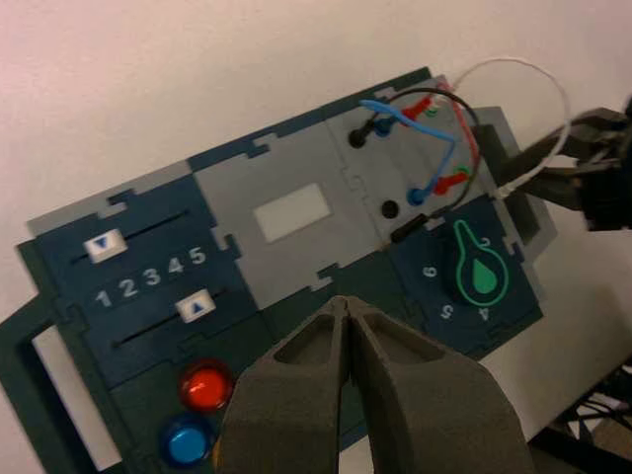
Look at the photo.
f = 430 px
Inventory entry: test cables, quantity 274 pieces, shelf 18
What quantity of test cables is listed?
274 pieces
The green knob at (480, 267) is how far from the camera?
30.2cm
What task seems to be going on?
A robot seems to be working on a task board with sliders, buttons and cables.
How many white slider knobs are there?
Two
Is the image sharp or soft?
Somewhat soft and grainy
